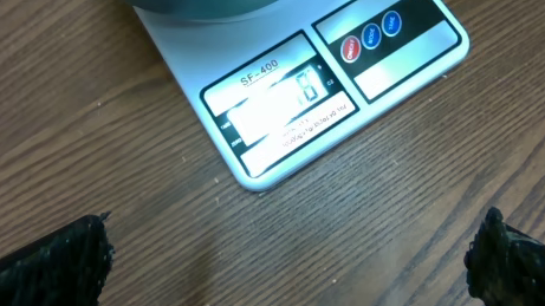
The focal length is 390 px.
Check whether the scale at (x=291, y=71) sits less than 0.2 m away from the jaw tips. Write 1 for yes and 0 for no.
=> 1
